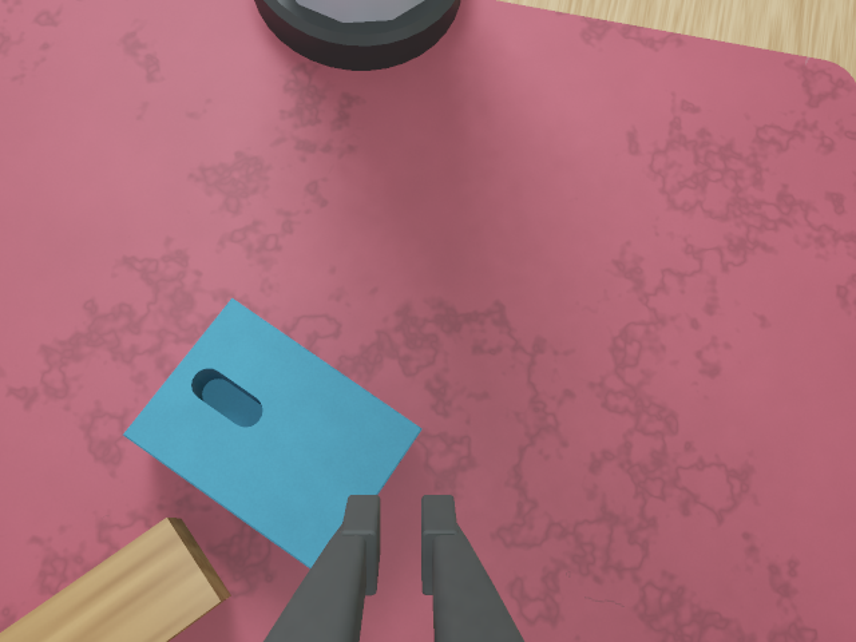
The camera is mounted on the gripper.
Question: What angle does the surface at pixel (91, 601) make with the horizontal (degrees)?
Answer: 0

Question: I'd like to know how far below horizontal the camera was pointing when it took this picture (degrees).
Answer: 74

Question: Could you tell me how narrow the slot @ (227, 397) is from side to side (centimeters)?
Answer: 1

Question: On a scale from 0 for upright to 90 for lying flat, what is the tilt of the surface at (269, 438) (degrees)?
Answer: 90

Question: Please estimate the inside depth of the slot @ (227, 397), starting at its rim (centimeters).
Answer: 2

